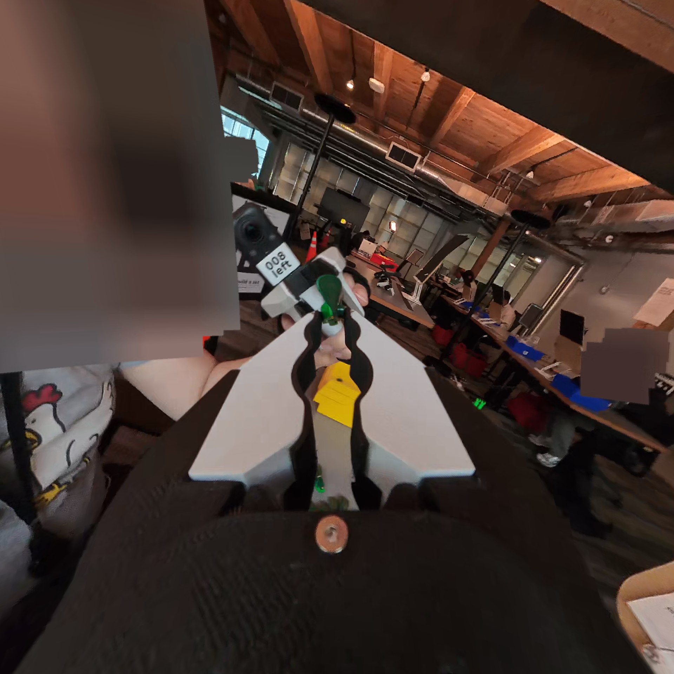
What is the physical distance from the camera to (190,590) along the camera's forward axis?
0.04m

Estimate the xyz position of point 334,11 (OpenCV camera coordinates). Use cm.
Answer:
(-2.3, -247.1, 214.8)

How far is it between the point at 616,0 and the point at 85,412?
3.70 metres

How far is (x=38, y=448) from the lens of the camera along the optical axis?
27.7 centimetres

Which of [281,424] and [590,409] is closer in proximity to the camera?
[281,424]

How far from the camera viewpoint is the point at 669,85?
2.08m

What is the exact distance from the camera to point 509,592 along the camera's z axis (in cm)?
4.3

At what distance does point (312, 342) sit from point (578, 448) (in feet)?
9.06

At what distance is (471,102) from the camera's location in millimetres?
4398

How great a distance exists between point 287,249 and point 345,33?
19.469 ft

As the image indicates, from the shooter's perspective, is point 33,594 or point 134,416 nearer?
point 33,594

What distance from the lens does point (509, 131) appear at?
4.69 meters

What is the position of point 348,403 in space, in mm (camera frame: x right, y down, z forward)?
(25, 149, 629)

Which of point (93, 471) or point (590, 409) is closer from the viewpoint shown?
point (93, 471)

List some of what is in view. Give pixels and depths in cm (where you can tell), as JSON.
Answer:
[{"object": "metal air duct", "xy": [419, 160]}, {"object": "wooden plank ceiling", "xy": [485, 120], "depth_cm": 469.3}]

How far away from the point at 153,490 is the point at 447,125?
5.90 meters

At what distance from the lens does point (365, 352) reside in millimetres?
102

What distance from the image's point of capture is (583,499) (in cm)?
191.9
